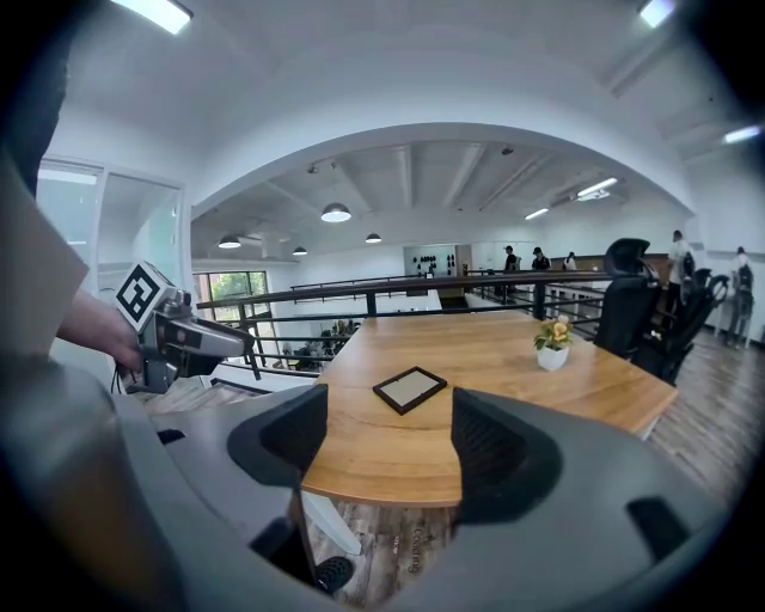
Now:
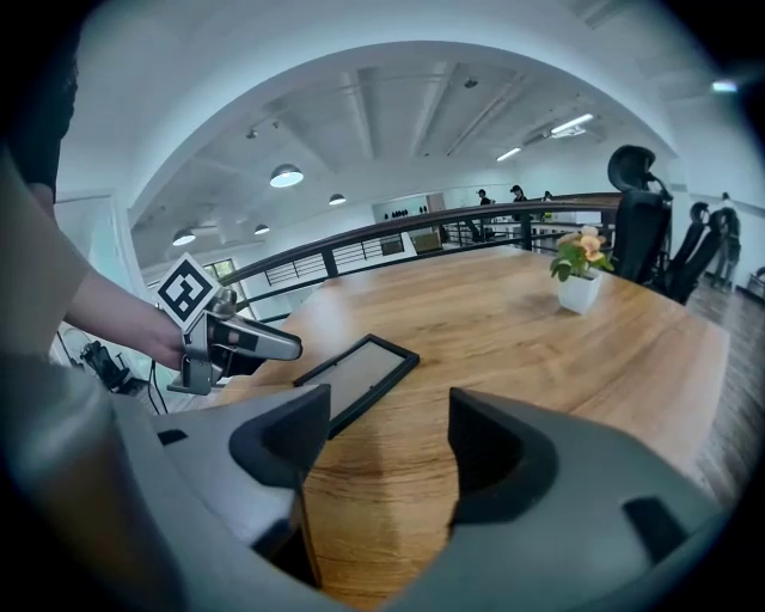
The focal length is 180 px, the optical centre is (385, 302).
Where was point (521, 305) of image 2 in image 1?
[512, 361]
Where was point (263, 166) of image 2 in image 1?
[315, 197]
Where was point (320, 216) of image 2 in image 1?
[355, 251]
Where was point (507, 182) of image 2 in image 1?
[533, 240]
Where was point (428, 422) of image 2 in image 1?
[449, 411]
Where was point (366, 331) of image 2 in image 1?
[411, 364]
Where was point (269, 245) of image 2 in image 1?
[303, 267]
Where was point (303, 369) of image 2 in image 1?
[371, 381]
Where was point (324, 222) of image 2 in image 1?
[358, 257]
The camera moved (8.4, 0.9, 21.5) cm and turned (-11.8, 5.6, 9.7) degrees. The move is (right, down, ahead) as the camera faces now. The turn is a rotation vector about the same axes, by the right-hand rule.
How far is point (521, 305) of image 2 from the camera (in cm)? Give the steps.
Match in image 1: (512, 361)
Lens distortion: too large to triangulate
Estimated depth: about 30.8 cm
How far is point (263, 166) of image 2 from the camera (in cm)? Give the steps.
Match in image 1: (315, 197)
Lens distortion: too large to triangulate
Estimated depth: about 307.8 cm
